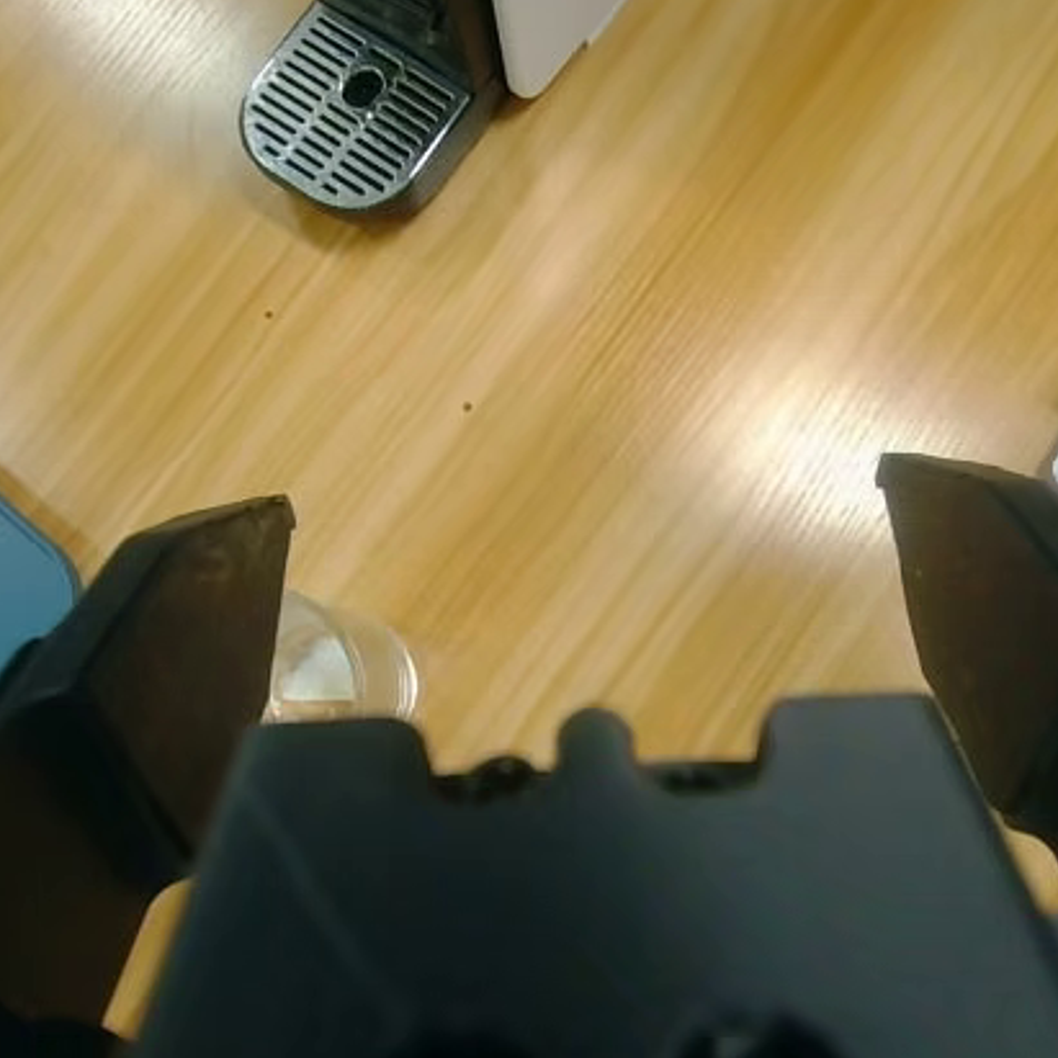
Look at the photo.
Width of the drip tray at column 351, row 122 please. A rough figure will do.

9 cm

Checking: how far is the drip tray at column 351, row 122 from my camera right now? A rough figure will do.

32 cm

